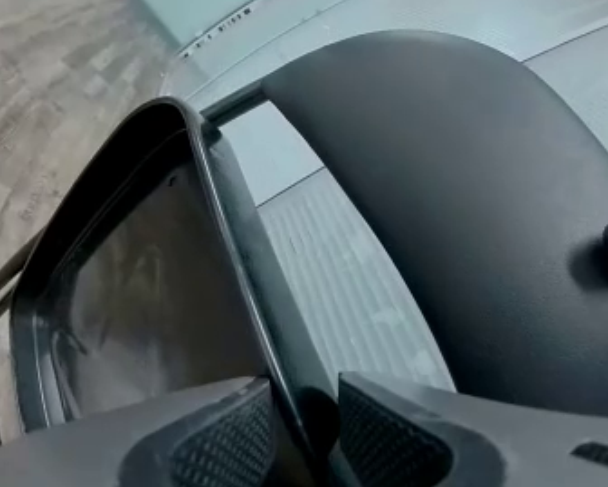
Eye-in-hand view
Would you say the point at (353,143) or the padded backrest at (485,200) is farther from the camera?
the point at (353,143)
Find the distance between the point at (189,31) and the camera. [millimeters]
~2495 mm
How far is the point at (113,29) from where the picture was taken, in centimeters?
~147.7 cm
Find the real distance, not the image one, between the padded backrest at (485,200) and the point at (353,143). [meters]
~0.083 m
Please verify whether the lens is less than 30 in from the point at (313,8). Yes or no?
no
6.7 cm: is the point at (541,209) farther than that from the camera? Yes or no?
yes
